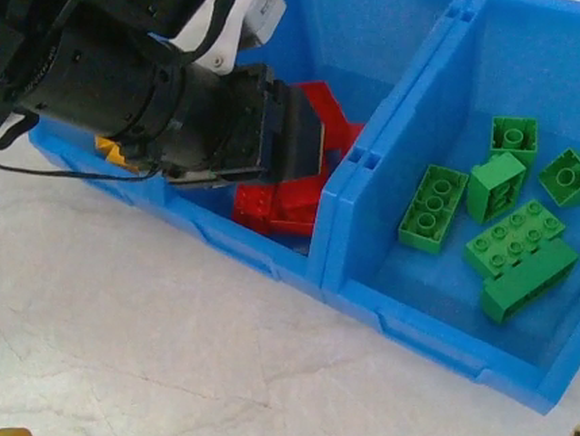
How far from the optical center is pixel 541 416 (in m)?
0.327

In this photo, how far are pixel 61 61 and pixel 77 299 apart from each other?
0.272 m

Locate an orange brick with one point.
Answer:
[110, 145]

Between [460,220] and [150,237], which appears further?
[150,237]

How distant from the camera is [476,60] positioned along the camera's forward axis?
1.336 ft

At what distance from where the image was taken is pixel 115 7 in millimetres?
218

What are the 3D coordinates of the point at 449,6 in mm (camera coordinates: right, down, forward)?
(117, -154, 398)

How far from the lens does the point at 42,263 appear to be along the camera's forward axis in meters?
0.470

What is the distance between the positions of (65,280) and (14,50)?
29.6 centimetres

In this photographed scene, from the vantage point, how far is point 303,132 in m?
0.328

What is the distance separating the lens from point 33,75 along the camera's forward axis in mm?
220

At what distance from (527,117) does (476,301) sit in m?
0.163

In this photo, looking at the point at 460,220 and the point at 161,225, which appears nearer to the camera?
the point at 460,220

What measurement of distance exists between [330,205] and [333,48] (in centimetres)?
23.0

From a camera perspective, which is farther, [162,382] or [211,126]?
[162,382]

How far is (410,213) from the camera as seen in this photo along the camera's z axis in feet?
1.306

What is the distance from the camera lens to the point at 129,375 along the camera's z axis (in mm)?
397

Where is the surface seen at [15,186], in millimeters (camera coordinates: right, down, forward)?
(-272, -31, 528)
